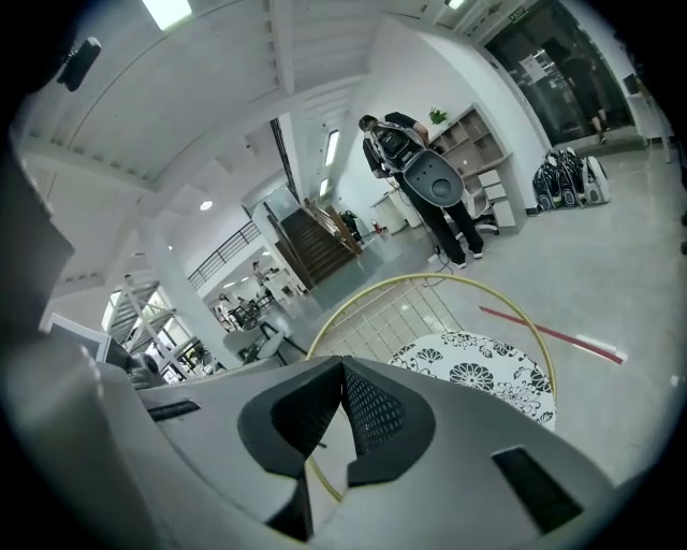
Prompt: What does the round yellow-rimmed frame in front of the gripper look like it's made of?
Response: It looks like it's made of metal wire.

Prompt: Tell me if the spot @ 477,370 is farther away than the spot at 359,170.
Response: No.

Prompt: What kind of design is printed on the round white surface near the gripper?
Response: It has a black floral pattern on a white background.

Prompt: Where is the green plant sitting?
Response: It is on top of the wooden shelving unit, by the wall behind the standing person.

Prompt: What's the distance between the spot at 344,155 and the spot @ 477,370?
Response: 14.7 ft.

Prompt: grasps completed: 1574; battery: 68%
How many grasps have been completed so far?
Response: 1574 grasps

